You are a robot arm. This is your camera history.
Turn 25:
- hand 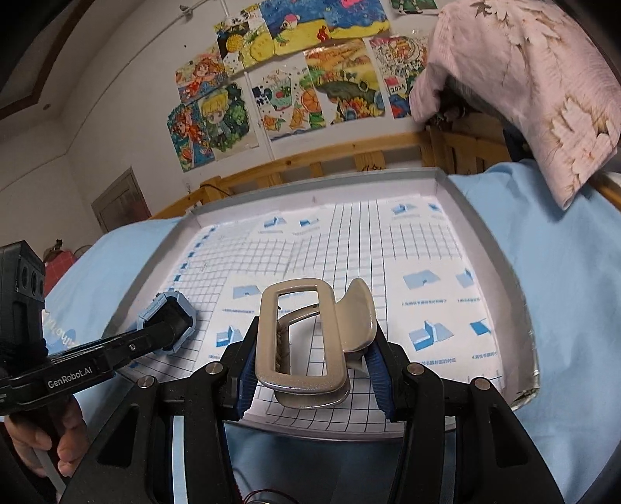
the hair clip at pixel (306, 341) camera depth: 15.2 centimetres
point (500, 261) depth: 12.2 centimetres
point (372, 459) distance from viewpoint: 8.2 centimetres
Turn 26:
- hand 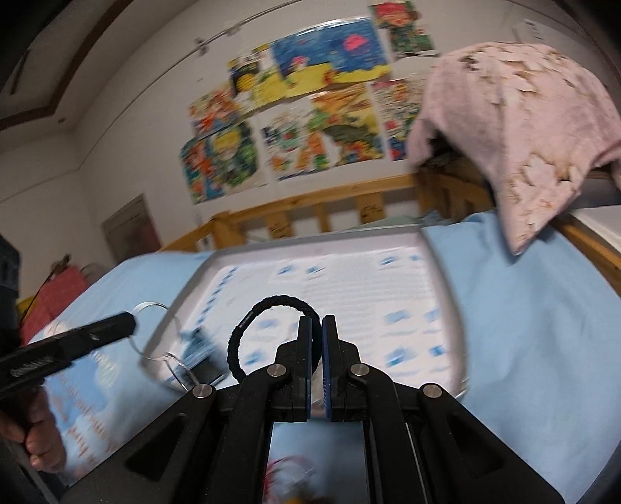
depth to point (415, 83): 74.6 centimetres
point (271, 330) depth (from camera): 26.1 centimetres
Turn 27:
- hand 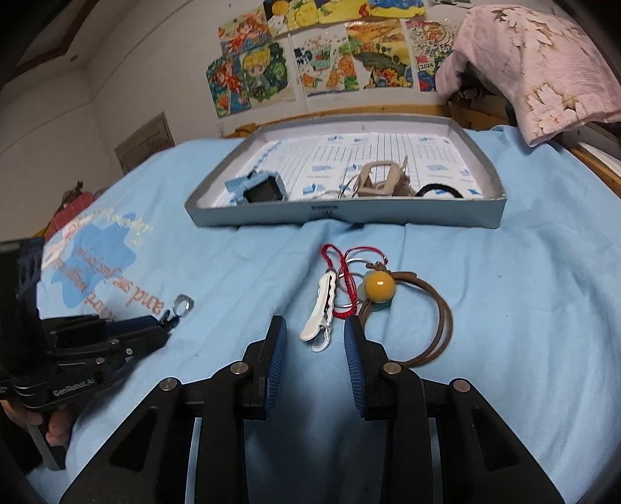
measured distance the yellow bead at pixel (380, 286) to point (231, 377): 9.0 centimetres
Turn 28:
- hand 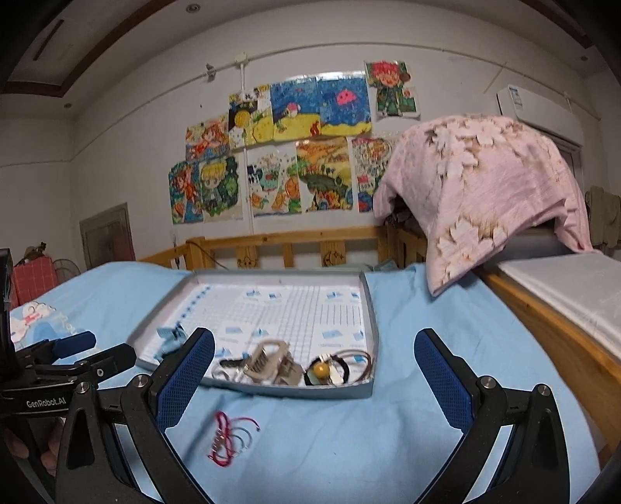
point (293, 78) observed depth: 98.6 centimetres
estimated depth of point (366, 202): 111.1 centimetres
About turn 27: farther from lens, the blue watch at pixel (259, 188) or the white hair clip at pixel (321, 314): the blue watch
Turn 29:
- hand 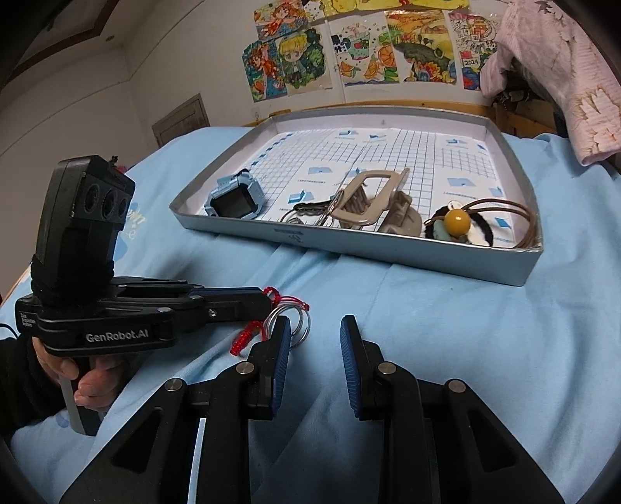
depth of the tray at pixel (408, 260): 12.9 centimetres
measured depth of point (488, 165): 18.8 centimetres
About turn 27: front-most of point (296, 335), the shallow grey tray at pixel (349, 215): point (296, 335)
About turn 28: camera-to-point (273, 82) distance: 100.4 centimetres
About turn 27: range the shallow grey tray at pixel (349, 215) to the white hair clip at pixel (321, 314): 10.3 centimetres
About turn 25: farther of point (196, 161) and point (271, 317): point (196, 161)
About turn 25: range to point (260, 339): 9.3 centimetres
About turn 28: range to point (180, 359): 7.7 centimetres
